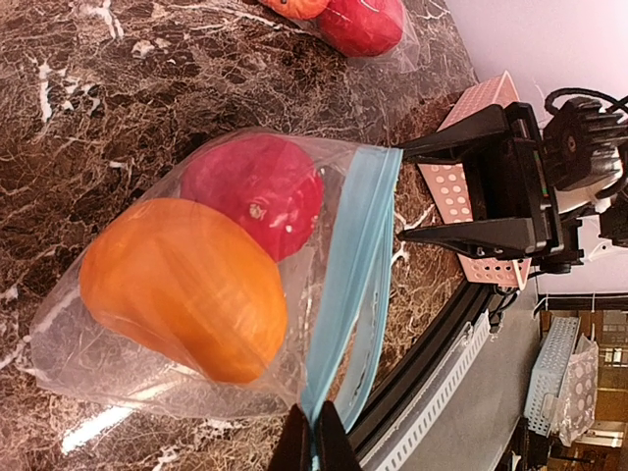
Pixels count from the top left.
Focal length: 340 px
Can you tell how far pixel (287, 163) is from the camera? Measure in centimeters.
14.4
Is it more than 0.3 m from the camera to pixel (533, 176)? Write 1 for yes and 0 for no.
0
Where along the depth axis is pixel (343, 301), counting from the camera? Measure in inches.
3.2
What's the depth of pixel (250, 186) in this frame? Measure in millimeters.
136
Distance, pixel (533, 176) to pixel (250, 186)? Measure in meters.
0.166
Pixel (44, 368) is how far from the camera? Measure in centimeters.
13.4
